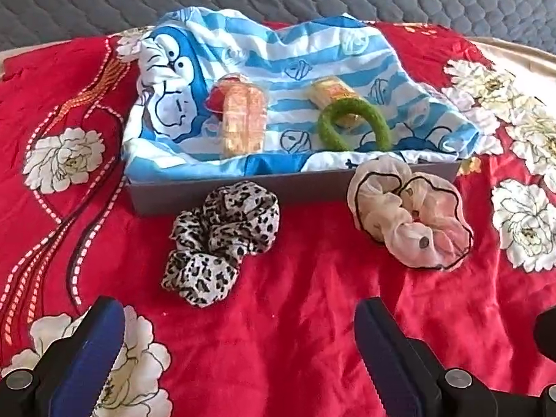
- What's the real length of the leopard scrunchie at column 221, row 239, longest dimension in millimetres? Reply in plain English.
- The span of the leopard scrunchie at column 221, row 239 along its longest direction is 98 mm.
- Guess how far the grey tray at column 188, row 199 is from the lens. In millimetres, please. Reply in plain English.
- The photo places the grey tray at column 188, row 199 at a depth of 304 mm.
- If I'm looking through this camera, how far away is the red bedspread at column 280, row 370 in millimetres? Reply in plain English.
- Seen from the camera, the red bedspread at column 280, row 370 lies at a depth of 228 mm.
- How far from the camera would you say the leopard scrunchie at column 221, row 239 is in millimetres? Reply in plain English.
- The z-distance from the camera to the leopard scrunchie at column 221, row 239 is 265 mm.
